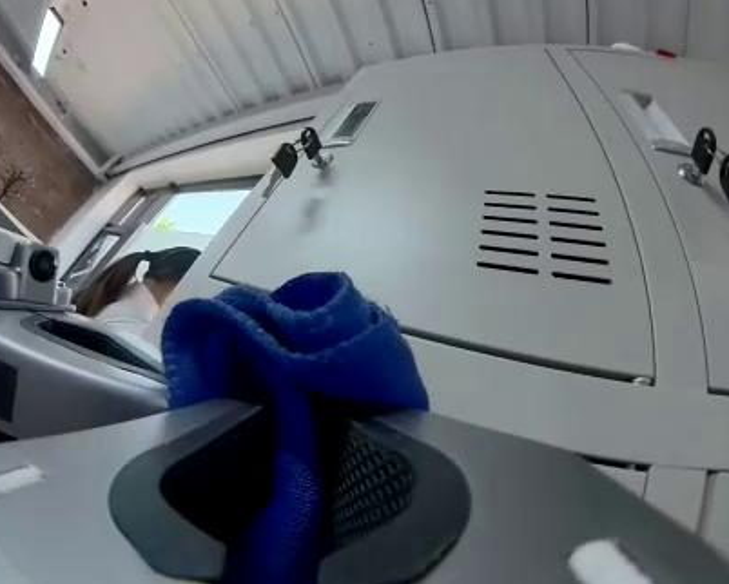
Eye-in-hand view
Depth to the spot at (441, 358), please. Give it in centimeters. About 12.0 centimeters
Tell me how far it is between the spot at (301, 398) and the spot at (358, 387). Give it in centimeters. About 2.0 centimeters
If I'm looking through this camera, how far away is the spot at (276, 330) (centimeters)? About 9.0 centimeters
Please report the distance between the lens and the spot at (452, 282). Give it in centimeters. About 13.9 centimeters
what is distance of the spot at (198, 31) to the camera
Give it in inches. About 42.4 inches
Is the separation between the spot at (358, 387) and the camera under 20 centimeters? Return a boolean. True
